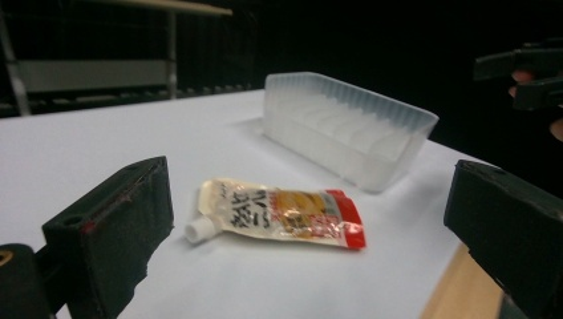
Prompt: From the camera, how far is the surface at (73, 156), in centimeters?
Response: 33.2 cm

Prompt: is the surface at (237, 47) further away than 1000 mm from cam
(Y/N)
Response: Y

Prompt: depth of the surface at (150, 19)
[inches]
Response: 70.4 in

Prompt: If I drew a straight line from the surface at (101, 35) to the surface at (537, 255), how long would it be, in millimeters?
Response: 2094 mm

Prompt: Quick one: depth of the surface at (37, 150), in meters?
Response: 0.328 m

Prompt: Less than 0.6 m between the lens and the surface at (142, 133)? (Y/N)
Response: Y

